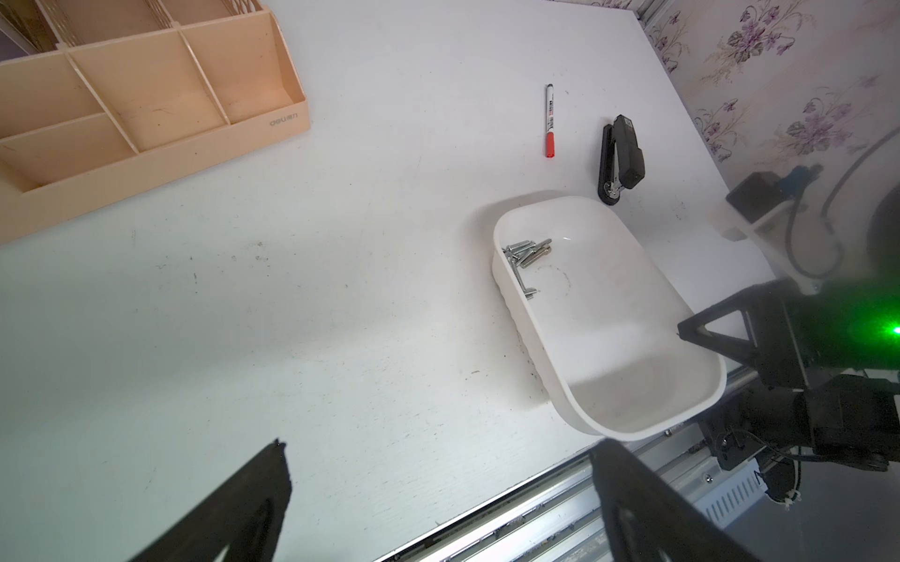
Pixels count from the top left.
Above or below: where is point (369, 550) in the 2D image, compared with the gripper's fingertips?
below
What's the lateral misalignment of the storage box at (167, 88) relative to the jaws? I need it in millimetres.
left 270 millimetres
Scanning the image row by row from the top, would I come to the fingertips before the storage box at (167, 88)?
no
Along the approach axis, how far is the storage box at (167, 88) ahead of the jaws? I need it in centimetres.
28.9 centimetres
